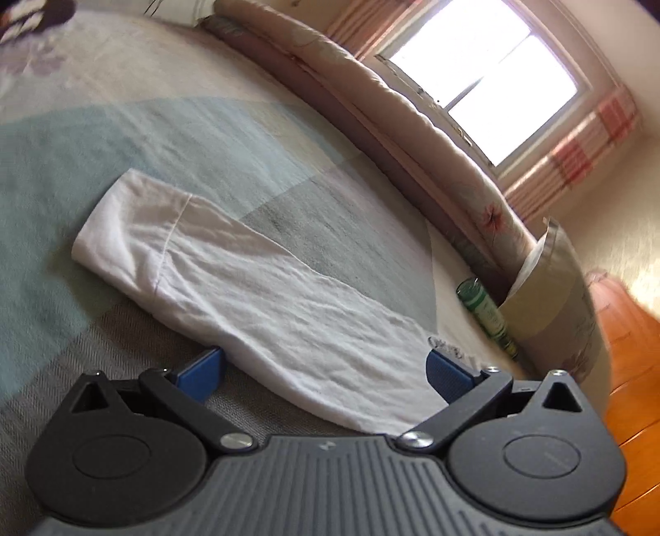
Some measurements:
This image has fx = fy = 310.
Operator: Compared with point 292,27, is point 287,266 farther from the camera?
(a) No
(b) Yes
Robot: (a) No
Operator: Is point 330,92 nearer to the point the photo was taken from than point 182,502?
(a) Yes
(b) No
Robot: (b) No
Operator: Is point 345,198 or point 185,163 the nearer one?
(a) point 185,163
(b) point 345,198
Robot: (a) point 185,163
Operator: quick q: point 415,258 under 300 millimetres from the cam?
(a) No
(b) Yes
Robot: (a) No
